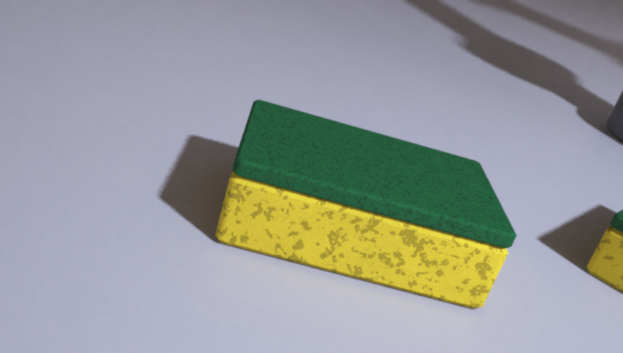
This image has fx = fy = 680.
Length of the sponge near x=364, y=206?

Around 3.7 in, longest side.

